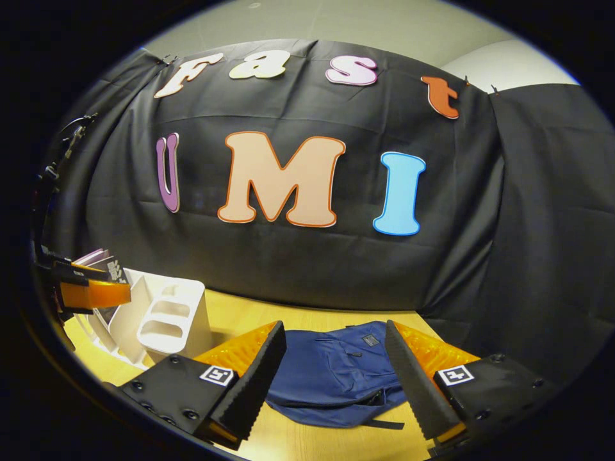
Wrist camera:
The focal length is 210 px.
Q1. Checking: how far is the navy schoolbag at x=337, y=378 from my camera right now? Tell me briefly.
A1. About 11.6 inches from the camera.

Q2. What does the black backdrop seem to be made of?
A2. It seems to be made of fabric.

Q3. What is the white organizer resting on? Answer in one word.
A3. Table

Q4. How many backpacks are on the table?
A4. Just one

